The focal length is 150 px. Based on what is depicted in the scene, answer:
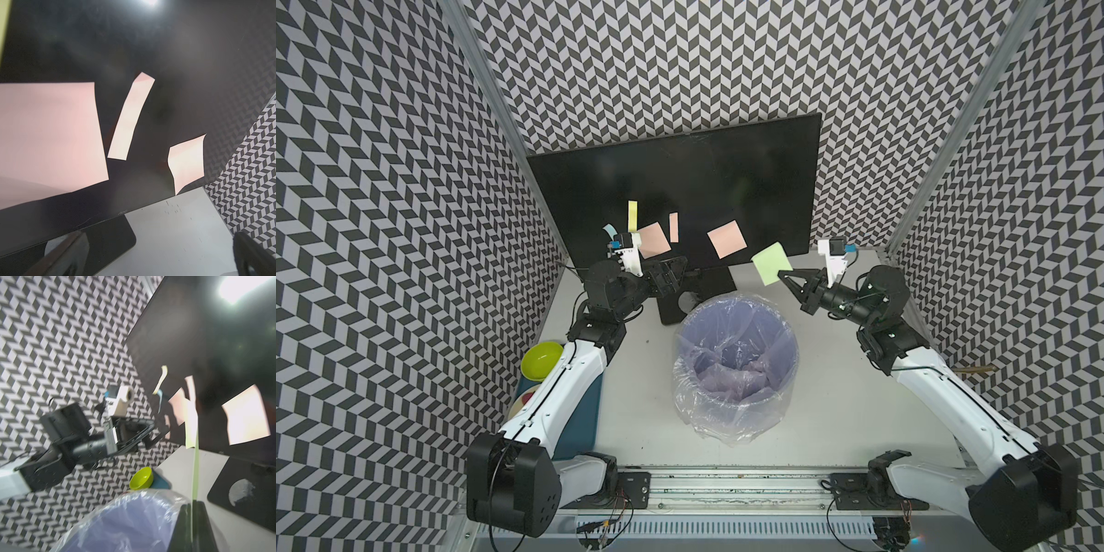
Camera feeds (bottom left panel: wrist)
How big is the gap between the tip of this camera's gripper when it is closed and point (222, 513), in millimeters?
395

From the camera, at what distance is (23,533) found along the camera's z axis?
0.703 meters

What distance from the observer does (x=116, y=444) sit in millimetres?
307

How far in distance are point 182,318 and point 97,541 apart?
0.383 m

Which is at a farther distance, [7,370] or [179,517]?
[7,370]

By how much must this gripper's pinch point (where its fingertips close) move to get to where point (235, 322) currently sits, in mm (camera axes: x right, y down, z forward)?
(104, -171, 98)

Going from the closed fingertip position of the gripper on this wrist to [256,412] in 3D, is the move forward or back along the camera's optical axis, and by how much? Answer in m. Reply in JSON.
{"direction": "forward", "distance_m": 0.113}

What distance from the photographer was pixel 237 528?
1.054 feet

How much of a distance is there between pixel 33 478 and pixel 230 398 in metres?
0.403

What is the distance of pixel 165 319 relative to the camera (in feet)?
1.020

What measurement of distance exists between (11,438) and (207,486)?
2.234ft

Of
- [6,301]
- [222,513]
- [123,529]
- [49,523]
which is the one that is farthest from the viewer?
[49,523]

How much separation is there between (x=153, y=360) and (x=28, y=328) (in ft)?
1.500

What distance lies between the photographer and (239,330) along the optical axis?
0.611ft

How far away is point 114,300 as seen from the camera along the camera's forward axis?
656mm

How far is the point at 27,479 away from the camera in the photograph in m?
0.358

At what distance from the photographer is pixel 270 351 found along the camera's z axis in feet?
0.526

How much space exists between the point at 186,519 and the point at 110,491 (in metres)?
0.767

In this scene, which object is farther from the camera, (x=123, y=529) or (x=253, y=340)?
(x=123, y=529)

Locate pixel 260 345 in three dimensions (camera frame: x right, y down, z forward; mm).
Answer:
(156, -82, 168)

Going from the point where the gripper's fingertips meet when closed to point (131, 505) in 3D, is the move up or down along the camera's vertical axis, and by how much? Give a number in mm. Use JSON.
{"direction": "down", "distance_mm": 87}

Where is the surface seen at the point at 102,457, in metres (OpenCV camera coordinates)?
(-0.068, 0.085, 0.344)

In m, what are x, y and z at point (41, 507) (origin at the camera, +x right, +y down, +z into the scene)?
(-0.363, 0.342, 0.706)

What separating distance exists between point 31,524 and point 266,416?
2.872ft

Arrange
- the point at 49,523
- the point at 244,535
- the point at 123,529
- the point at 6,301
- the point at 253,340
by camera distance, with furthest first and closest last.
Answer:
the point at 49,523
the point at 6,301
the point at 244,535
the point at 123,529
the point at 253,340

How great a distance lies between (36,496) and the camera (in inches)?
27.52

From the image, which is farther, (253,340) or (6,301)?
(6,301)
